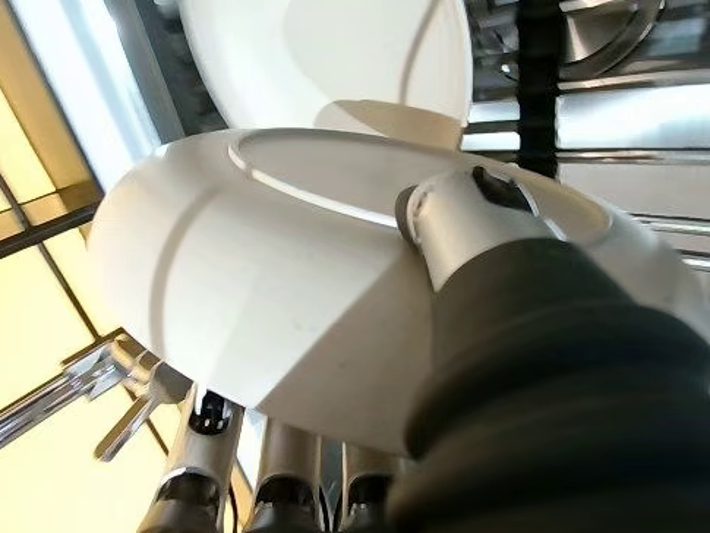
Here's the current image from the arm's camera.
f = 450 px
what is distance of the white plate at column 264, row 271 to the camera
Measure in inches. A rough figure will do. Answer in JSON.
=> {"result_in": 3}
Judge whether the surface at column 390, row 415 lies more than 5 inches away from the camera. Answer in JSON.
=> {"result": false}
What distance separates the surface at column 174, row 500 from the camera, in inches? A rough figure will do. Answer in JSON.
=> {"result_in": 3}
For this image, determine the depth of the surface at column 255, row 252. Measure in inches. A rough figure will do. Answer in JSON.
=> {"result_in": 4}
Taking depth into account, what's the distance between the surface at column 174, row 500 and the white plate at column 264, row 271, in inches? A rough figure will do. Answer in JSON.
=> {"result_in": 2}
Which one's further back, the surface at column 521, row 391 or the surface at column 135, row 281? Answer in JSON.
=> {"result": "surface at column 135, row 281"}
